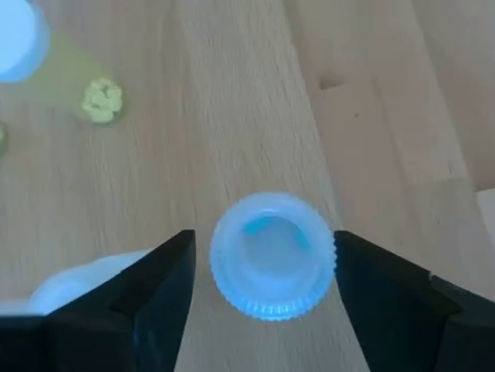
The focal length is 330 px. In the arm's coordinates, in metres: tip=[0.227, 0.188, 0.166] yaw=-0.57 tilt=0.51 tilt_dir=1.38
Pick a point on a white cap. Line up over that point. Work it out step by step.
White cap: at (4, 27)
Going straight down, the gripper lands at: (278, 234)
Error right in the picture ≈ -0.078 m
Error up in the picture ≈ 0.065 m
Picture right, in the arm's axes = (cos(yaw), sin(yaw)) = (cos(-0.57), sin(-0.57)) = (0.842, -0.540)
Picture up, in the arm's axes = (-sin(yaw), cos(yaw)) = (0.540, 0.842)
Move = error right * picture right + error up * picture up = -0.078 * (0.842, -0.540) + 0.065 * (0.540, 0.842) = (-0.031, 0.097) m
Target = tip + move = (0.227, 0.188) + (-0.031, 0.097) = (0.196, 0.285) m
Distance to move = sqrt((-0.031)^2 + 0.097^2) = 0.102 m
Already lined up (within 0.02 m)? 0.102 >= 0.02, so no
